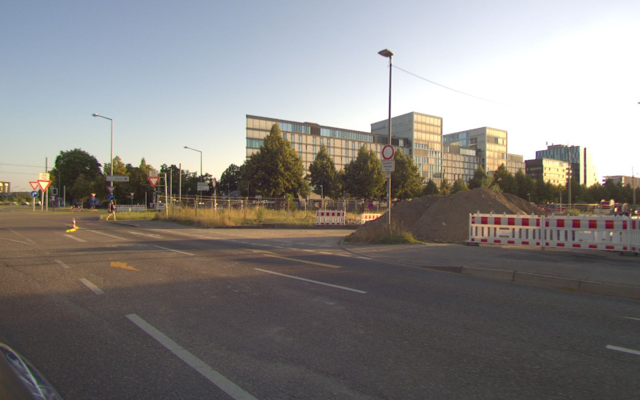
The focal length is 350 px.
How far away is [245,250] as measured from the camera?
37.0ft

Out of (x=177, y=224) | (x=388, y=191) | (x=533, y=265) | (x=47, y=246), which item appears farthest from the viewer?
(x=388, y=191)

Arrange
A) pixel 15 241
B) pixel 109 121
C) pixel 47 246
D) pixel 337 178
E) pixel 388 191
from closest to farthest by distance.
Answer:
pixel 47 246 → pixel 15 241 → pixel 109 121 → pixel 337 178 → pixel 388 191

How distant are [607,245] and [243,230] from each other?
17617 mm

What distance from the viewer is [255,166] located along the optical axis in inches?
2249

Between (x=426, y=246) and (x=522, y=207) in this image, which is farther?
(x=522, y=207)

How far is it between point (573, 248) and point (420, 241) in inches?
188

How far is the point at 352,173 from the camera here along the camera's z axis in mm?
69113

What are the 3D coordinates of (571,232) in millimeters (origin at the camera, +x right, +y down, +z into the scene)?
(11793, 1505, 16993)

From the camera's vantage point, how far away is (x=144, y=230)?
20468 mm

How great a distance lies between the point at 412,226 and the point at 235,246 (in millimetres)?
8163

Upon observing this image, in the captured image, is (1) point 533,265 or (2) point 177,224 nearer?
(1) point 533,265

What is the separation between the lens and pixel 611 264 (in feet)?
26.2

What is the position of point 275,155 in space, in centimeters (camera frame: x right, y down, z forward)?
(-727, -708, 5716)

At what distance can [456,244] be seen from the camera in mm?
13177

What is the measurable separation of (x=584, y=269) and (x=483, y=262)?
1858 millimetres

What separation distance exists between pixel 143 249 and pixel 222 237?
5.32 metres

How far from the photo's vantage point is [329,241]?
15506mm

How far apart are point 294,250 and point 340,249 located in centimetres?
173

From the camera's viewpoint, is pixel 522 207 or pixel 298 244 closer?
pixel 298 244

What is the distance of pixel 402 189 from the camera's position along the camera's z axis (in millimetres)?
73328

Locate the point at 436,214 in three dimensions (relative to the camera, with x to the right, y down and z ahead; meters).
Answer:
(5.25, 0.63, 16.07)

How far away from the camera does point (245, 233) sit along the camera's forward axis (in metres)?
19.6
